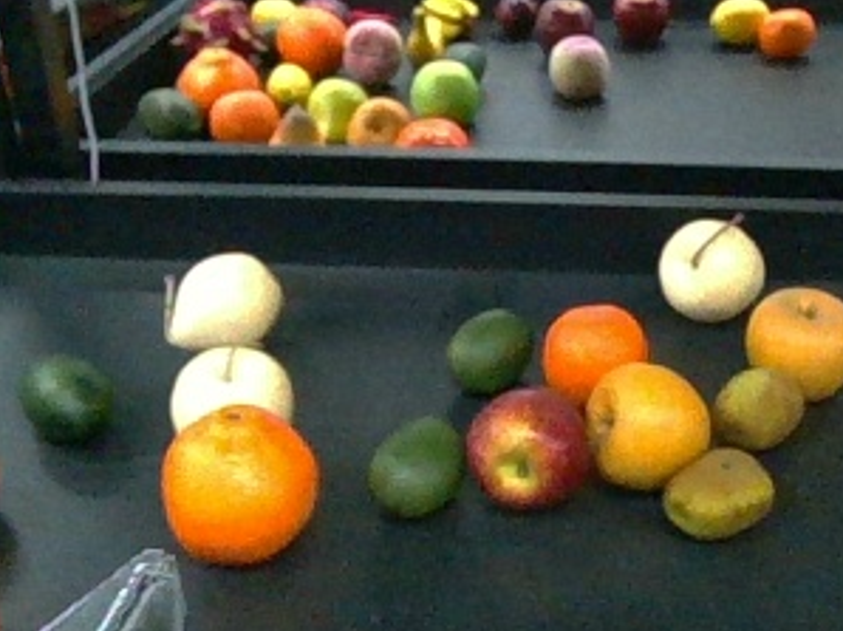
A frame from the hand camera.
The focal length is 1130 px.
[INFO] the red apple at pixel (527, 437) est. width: 3.2 inches
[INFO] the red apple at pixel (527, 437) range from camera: 28.7 inches
